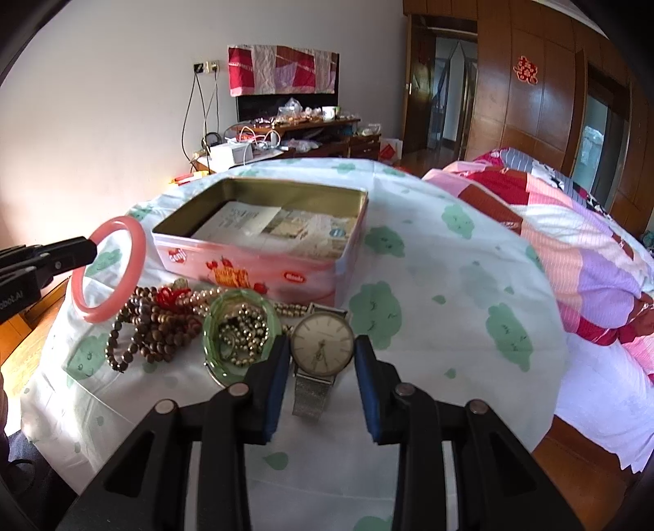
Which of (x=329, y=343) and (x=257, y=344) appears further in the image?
(x=257, y=344)

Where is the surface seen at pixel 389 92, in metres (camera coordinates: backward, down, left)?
(-2.152, -2.085, -0.785)

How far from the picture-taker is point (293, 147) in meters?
1.340

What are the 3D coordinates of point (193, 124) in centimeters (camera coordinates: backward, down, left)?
(-117.5, -94.0, 76.6)

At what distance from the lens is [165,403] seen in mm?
61

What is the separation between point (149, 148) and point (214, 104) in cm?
48.4

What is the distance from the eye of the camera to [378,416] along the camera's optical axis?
6.6cm

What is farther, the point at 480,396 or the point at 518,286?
the point at 518,286

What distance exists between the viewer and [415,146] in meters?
3.028

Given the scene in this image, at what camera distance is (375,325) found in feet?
0.598

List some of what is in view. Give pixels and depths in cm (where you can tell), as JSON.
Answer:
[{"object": "green bangle", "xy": [213, 323]}, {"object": "wristwatch", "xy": [323, 341], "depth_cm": 11.1}, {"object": "tin", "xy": [262, 278], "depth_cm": 19.2}]

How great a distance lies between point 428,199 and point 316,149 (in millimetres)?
1365

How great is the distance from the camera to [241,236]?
0.274 meters

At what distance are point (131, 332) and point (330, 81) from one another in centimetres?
206.8

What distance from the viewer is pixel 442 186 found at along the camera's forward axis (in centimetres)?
53.5

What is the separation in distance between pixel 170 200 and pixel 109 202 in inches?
49.51

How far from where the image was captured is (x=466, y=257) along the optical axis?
0.240 meters

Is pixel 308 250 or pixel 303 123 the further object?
pixel 303 123
